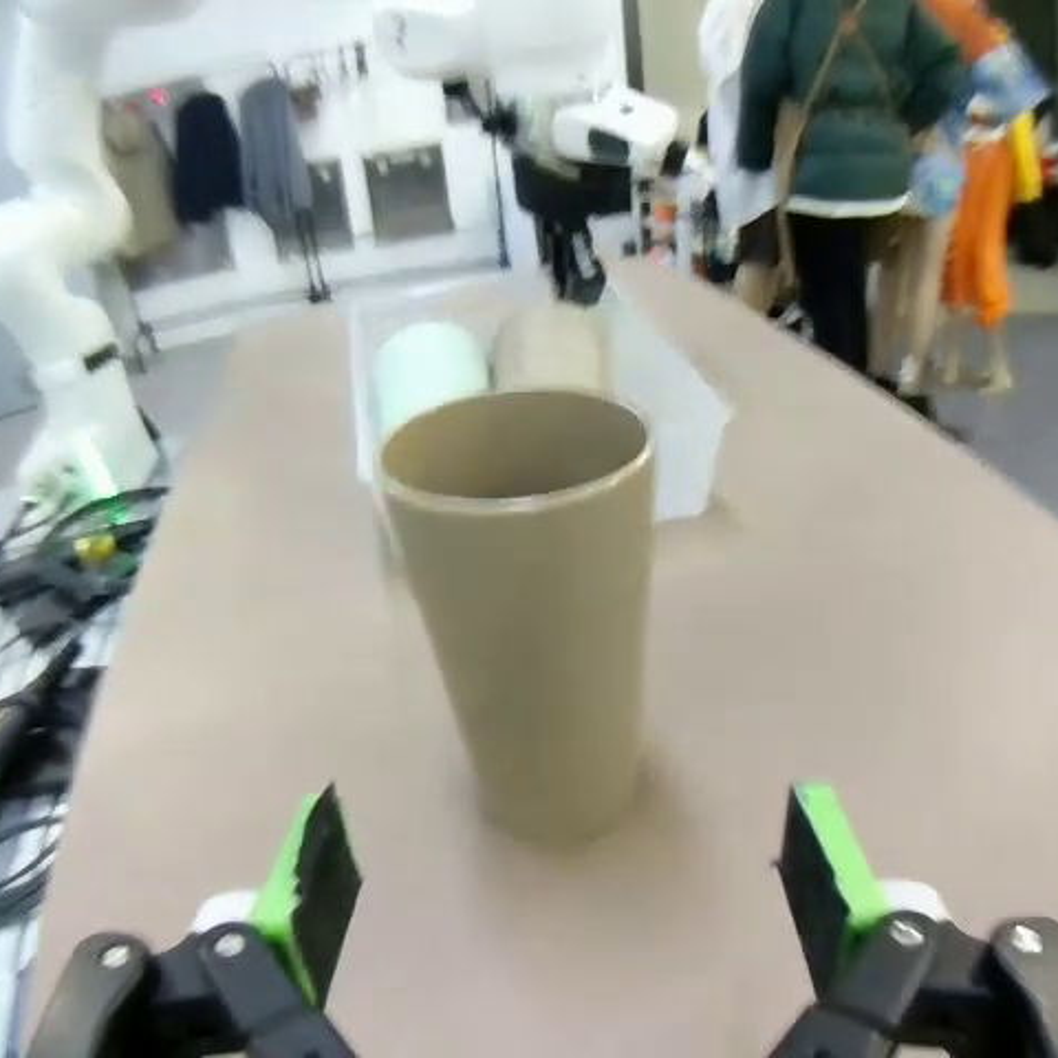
### How broad is the tan-brown cup seen at 512,611?
Options: 70 mm | 50 mm | 99 mm | 140 mm
70 mm

### Along the viewing direction, how far away is the tan-brown cup seen at 512,611?
Options: 375 mm | 228 mm | 138 mm
228 mm

